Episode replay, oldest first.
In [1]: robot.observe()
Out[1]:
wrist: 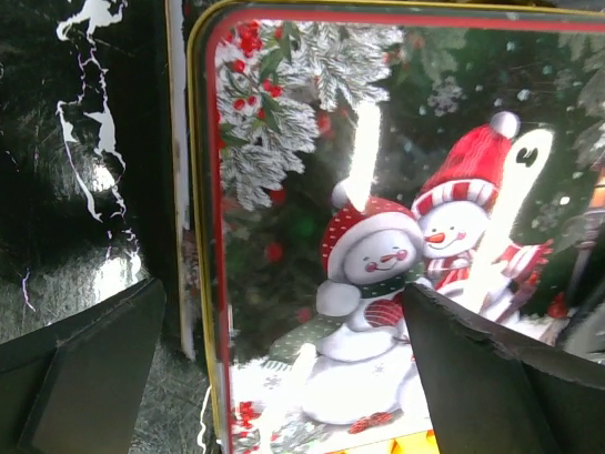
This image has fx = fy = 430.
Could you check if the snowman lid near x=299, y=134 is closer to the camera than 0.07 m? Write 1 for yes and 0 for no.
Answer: 0
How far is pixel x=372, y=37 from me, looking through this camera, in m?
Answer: 0.110 m.
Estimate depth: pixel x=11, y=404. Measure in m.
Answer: Roughly 0.065 m from the viewpoint.
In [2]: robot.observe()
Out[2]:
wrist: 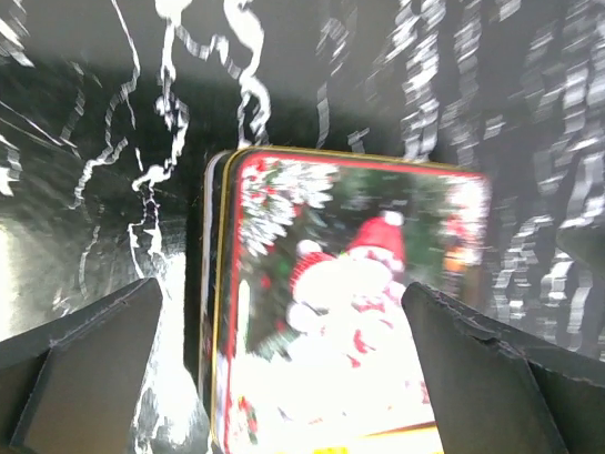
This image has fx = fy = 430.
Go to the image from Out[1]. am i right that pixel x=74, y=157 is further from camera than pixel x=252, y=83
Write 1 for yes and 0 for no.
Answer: 1
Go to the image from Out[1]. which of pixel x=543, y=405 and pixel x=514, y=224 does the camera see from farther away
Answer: Farther: pixel x=514, y=224
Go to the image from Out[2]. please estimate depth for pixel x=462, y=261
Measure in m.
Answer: The camera is 0.281 m from pixel x=462, y=261.
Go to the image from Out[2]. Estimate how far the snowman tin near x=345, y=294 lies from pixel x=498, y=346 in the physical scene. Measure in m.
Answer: roughly 0.156 m
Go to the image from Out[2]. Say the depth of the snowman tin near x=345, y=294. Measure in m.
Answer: The snowman tin near x=345, y=294 sits about 0.246 m away.
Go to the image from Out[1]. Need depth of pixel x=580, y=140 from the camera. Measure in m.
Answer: The depth is 0.147 m.
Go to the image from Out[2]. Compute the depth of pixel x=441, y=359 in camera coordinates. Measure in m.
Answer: Looks like 0.121 m.
